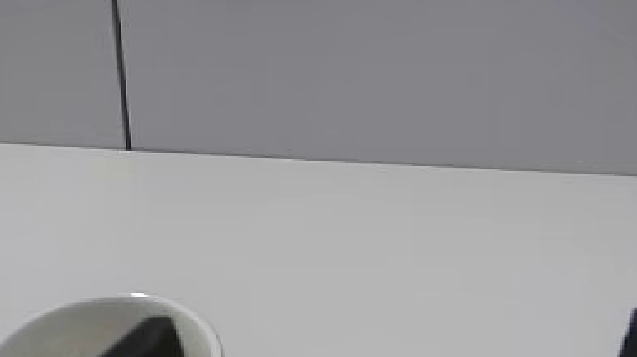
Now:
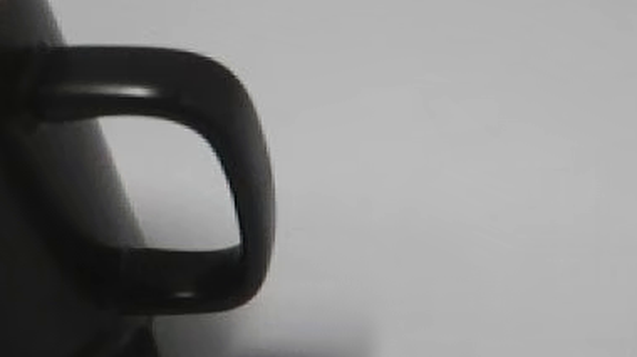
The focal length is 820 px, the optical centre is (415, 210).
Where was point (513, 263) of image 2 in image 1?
out of view
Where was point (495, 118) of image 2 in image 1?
out of view
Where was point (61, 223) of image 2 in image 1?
out of view
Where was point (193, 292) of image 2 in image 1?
out of view
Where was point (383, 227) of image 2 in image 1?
out of view
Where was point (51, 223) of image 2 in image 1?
out of view
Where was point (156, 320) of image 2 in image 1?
out of view
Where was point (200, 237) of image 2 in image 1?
out of view
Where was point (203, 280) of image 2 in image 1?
out of view
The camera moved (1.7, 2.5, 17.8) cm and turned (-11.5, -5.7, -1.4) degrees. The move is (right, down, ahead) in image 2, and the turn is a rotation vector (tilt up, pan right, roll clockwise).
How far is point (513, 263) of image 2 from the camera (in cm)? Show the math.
In image 1: out of view, so can't triangulate
Estimated depth ≈ 19.3 cm
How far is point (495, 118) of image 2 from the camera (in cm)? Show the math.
In image 1: out of view, so can't triangulate
Estimated depth ≈ 22.9 cm
